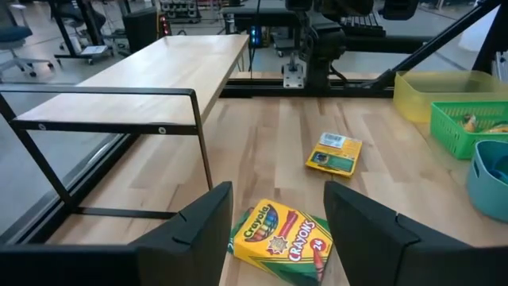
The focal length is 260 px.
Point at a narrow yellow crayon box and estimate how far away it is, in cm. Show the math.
Position in the image: (334, 156)
Endpoints: (314, 148), (357, 159)
Span in the image = sqrt((357 - 314)^2 + (159 - 148)^2) = 44 px
True span ≈ 7.0 cm
Distance from the camera = focal length * true span / span in the image = 260 * 7.0 / 44 = 41.4 cm
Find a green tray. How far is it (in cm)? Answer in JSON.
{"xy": [459, 140], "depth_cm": 39.8}
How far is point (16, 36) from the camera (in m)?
3.221
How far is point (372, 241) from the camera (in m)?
0.071
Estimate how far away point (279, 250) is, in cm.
26.4
